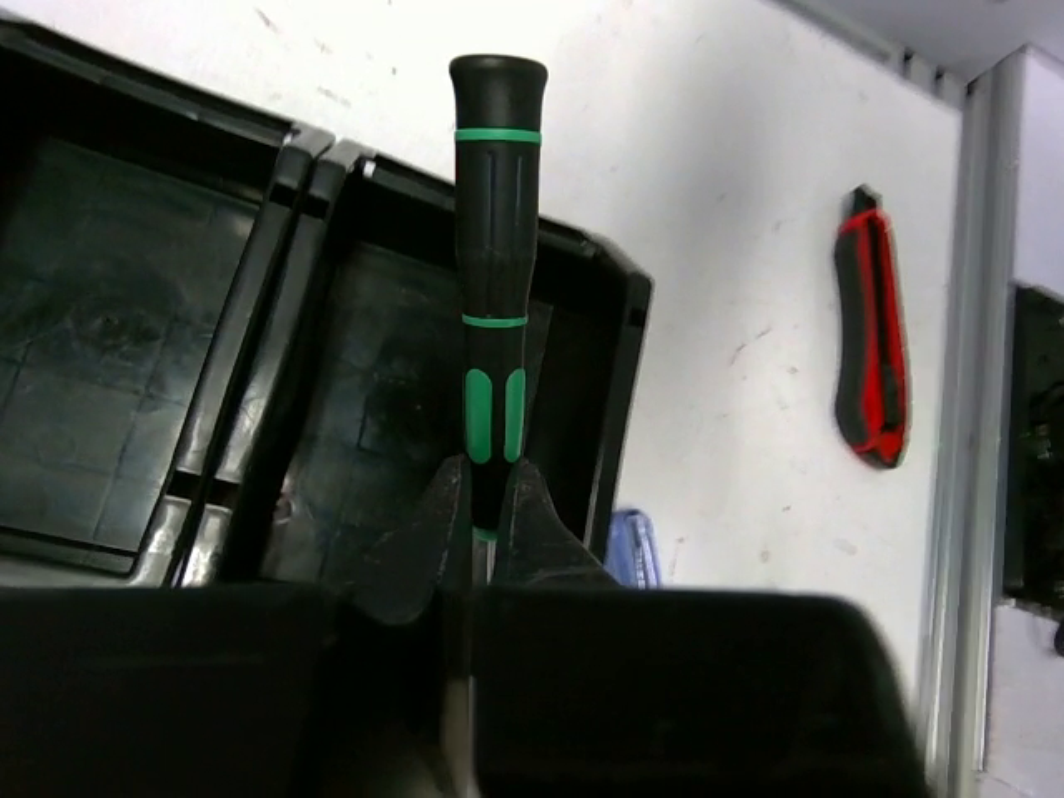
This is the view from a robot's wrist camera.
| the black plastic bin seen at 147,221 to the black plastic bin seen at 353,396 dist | 10.5 centimetres |
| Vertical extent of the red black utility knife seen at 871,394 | 2.1 centimetres |
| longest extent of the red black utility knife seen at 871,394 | 15.6 centimetres |
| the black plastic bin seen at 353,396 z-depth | 26.8 centimetres |
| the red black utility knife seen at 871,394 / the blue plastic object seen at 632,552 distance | 16.2 centimetres |
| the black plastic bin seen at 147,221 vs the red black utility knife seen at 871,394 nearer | the black plastic bin |
